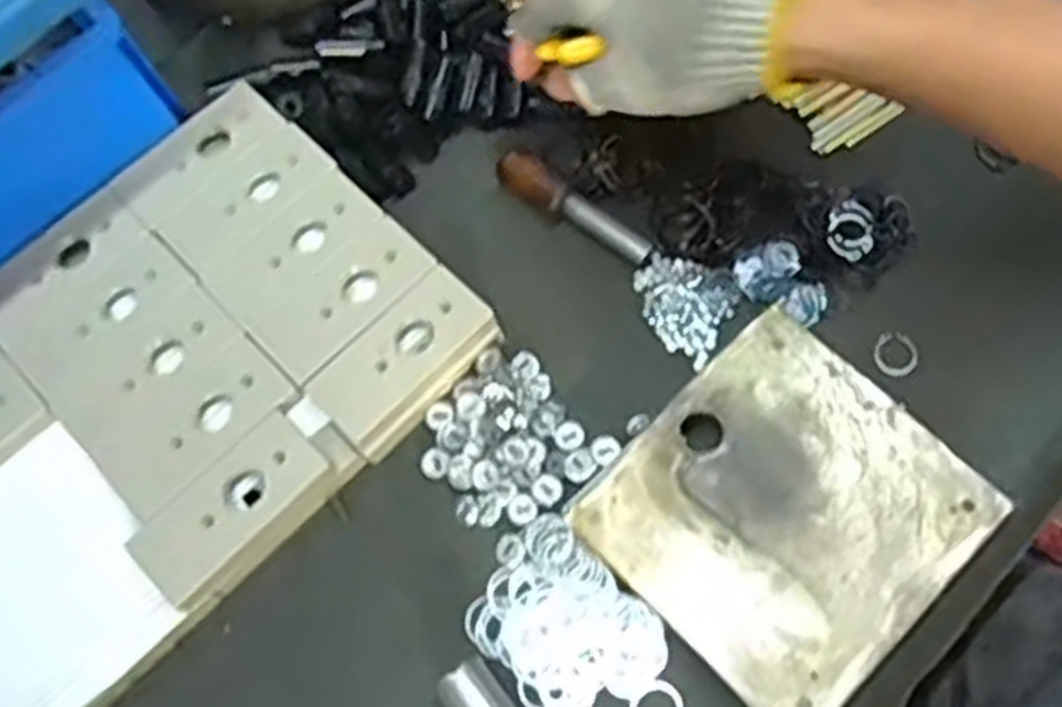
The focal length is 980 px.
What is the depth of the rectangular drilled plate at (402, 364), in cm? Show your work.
Endpoints: (336, 428), (478, 297)
Actual size ≈ 9.7 cm
Size in pixels = √((478 − 336)² + (428 − 297)²) = 193 px
Distance = focal length × actual size ÷ size in pixels = 980 × 9.7 ÷ 193 = 49.3 cm
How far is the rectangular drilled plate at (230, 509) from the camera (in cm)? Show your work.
Endpoints: (152, 582), (314, 444)
Actual size ≈ 10.1 cm
Size in pixels = √((314 − 152)² + (582 − 444)²) = 213 px
Distance = focal length × actual size ÷ size in pixels = 980 × 10.1 ÷ 213 = 46.5 cm
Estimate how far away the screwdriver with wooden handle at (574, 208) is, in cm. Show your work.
Endpoints: (499, 159), (650, 260)
Actual size ≈ 9.9 cm
Size in pixels = √((650 − 499)² + (260 − 159)²) = 182 px
Distance = focal length × actual size ÷ size in pixels = 980 × 9.9 ÷ 182 = 53.3 cm
